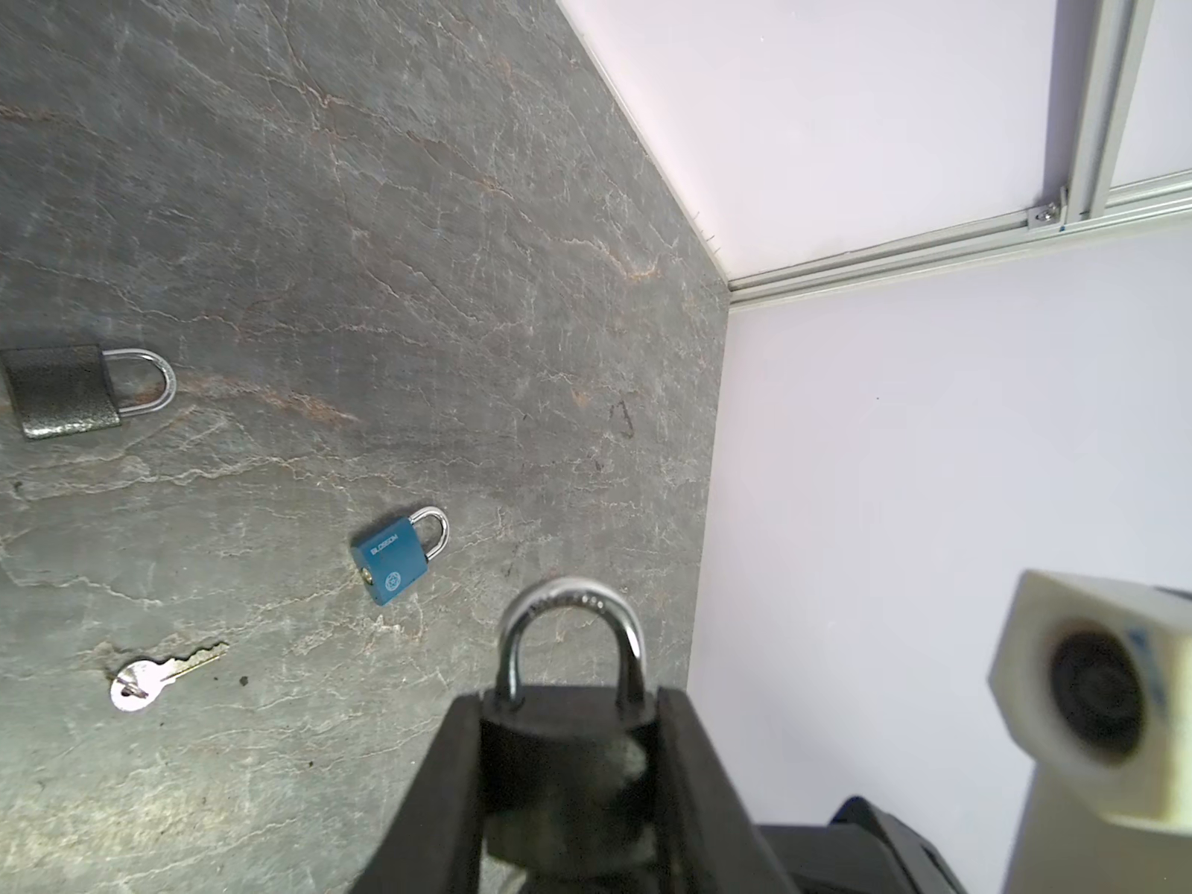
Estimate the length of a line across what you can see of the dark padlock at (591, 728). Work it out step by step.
Actual size ≈ 2.9 cm
Opposite edges: (481, 729), (654, 728)
Size in the image = √((654 − 481)² + (729 − 728)²) = 173 px
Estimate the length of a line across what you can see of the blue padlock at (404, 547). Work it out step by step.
Actual size ≈ 3.6 cm
Opposite edges: (390, 524), (421, 576)
Size in the image = √((421 − 390)² + (576 − 524)²) = 61 px
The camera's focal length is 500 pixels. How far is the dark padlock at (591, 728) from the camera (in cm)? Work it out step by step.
Distance = focal length × actual size / size in the image = 500 × 2.9 / 173 = 8.4 cm
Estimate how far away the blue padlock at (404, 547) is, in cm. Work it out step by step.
Distance = focal length × actual size / size in the image = 500 × 3.6 / 61 = 29.5 cm
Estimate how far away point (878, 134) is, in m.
0.553
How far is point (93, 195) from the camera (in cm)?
20.7
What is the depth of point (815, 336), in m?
0.722
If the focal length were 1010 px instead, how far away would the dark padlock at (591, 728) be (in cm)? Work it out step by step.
Distance = focal length × actual size / size in the image = 1010 × 2.9 / 173 = 16.9 cm
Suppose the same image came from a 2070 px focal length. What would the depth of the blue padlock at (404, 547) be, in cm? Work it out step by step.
Distance = focal length × actual size / size in the image = 2070 × 3.6 / 61 = 122.2 cm
